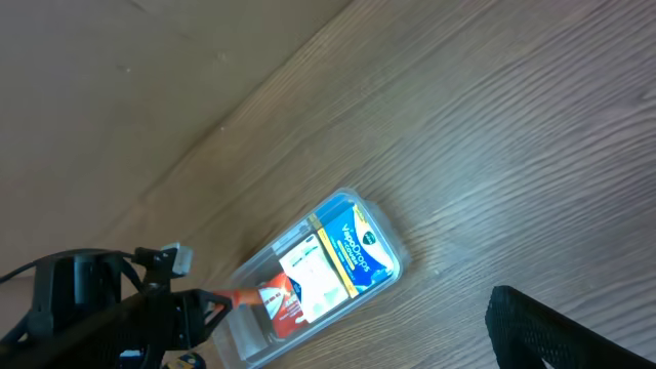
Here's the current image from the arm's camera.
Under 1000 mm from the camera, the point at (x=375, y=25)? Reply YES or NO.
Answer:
YES
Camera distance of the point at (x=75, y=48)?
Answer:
about 441 mm
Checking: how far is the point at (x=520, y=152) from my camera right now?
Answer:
about 422 mm
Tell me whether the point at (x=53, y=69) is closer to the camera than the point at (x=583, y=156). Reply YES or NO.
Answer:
NO
